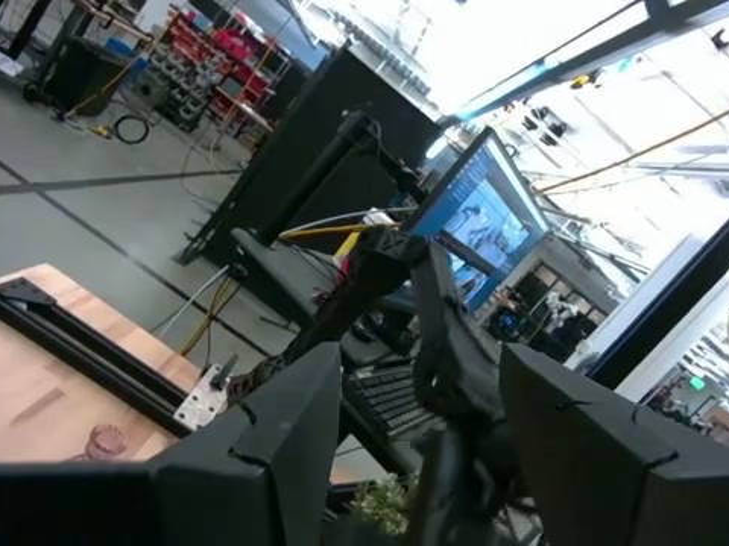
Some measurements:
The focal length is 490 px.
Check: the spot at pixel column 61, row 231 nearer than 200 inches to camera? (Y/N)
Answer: Y.
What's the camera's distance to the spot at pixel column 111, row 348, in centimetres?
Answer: Approximately 74.5 centimetres.
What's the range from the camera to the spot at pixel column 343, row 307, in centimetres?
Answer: Approximately 65.3 centimetres.
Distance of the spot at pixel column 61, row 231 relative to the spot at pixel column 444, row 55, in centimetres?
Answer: Approximately 376.9 centimetres.
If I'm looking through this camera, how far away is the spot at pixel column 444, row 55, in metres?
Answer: Approximately 4.818 metres.
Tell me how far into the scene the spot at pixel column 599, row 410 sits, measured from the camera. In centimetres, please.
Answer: Approximately 7.2 centimetres.
